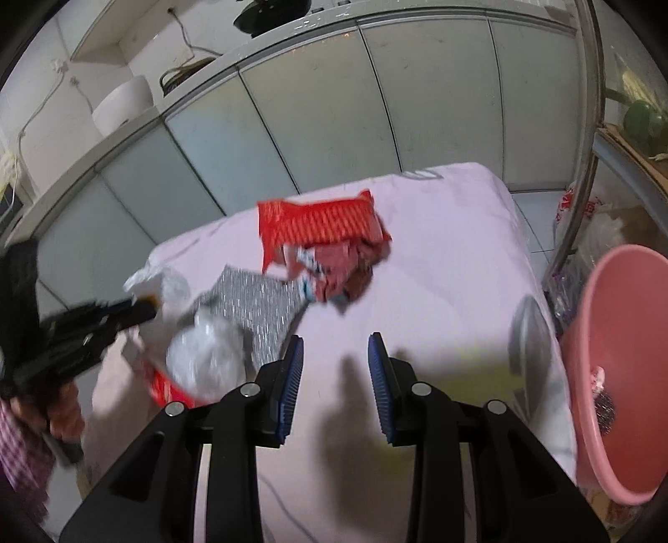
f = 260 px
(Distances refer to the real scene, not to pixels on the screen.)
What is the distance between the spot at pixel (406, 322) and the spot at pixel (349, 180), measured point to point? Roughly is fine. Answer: Approx. 828 millimetres.
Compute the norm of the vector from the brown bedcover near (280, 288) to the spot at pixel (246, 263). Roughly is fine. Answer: Not in the image.
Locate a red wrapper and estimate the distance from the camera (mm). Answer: (317, 226), 187 millimetres
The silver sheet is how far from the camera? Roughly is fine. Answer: Approx. 218 millimetres.
